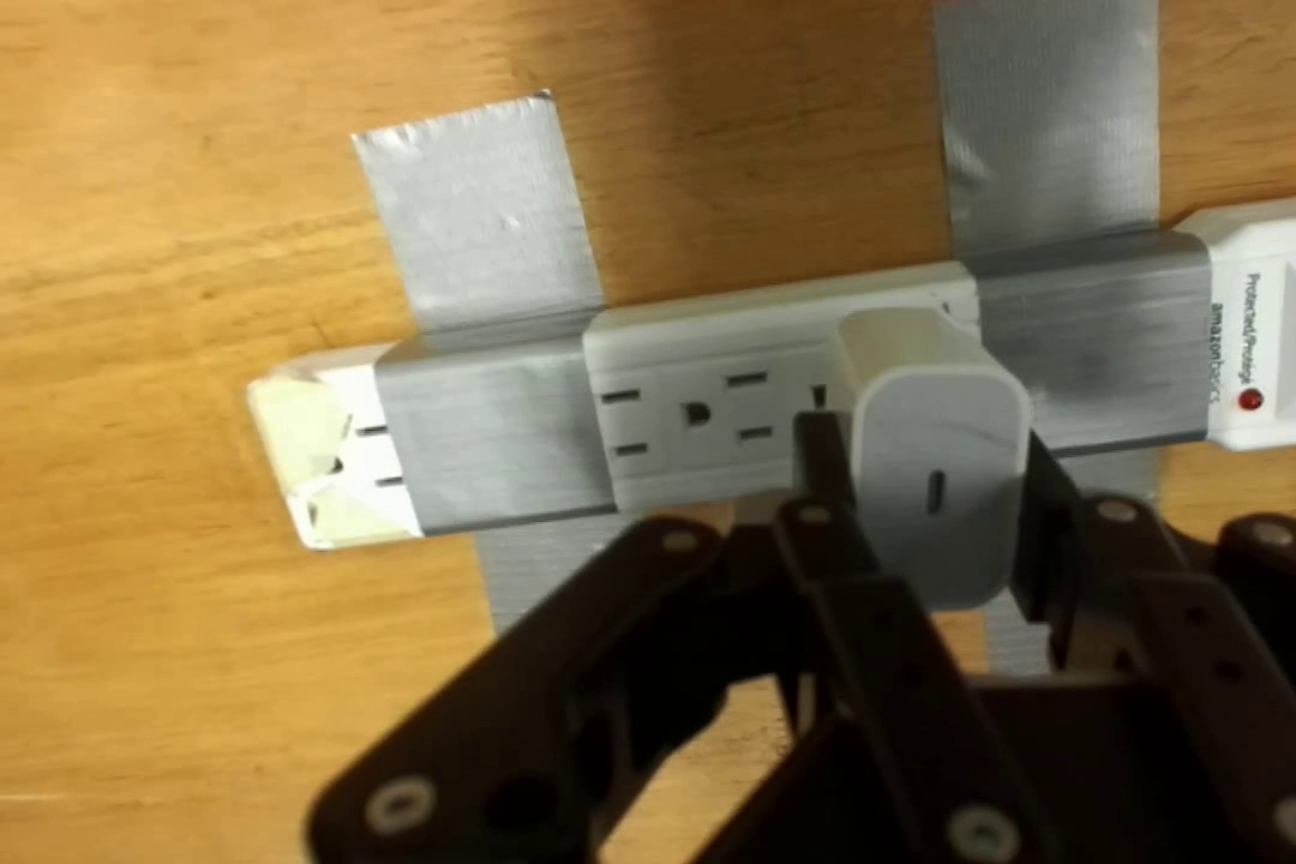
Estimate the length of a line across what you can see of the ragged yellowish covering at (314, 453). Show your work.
Real size ≈ 4.2 cm
Opposite edges: (273, 376), (362, 543)
Size in pixels = √((362 − 273)² + (543 − 376)²) = 189 px
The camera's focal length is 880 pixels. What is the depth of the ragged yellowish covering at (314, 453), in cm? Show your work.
Depth = focal length × real size / size in pixels = 880 × 4.2 / 189 = 19.6 cm
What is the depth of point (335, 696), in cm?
24.9
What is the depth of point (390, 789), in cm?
7.8
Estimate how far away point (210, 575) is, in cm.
23.8
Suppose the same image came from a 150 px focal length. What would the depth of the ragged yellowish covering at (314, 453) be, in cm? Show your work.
Depth = focal length × real size / size in pixels = 150 × 4.2 / 189 = 3.3 cm
